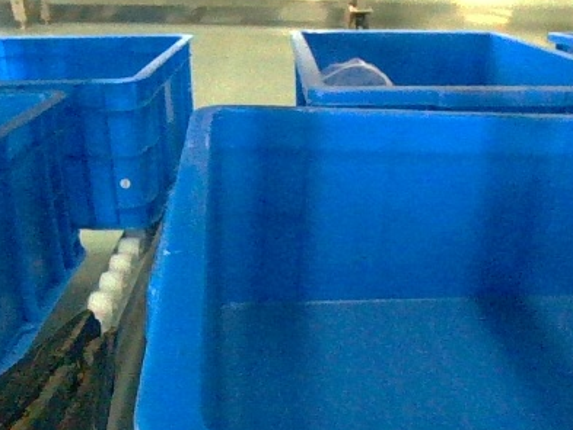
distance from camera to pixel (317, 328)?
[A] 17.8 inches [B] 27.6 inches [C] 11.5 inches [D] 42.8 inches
[A]

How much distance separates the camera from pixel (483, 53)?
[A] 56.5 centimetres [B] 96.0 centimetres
[B]

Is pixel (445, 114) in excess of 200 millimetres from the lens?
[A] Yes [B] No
[A]

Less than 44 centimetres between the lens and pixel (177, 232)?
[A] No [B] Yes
[B]

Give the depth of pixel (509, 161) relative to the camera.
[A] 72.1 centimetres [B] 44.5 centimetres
[B]

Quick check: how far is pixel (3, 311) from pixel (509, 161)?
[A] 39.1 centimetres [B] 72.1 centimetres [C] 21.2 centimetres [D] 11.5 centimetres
[A]

